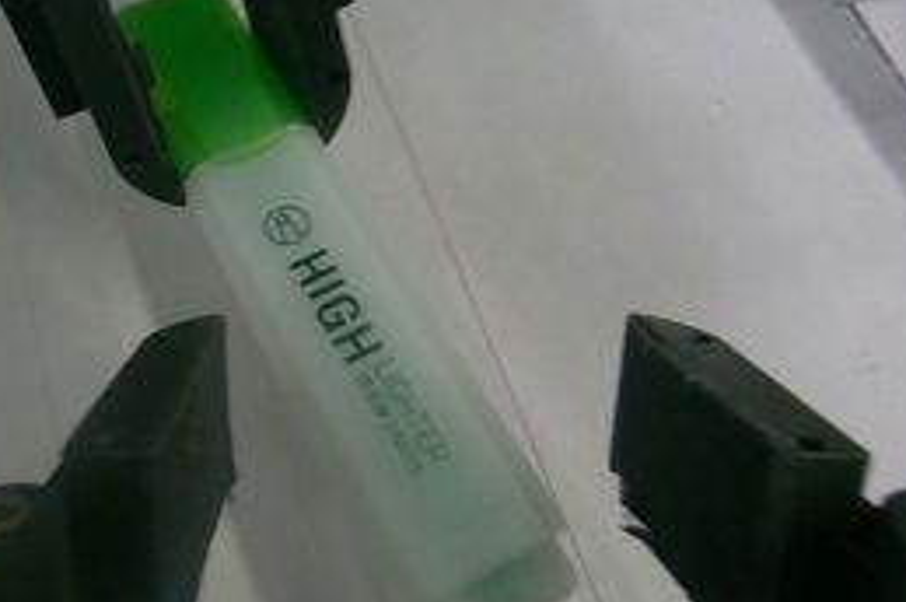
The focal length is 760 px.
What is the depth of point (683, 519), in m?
0.08
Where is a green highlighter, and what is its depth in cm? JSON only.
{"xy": [456, 516], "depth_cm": 9.8}
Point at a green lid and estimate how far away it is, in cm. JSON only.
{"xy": [225, 103], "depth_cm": 12.6}
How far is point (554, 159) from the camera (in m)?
0.19
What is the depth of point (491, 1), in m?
0.21
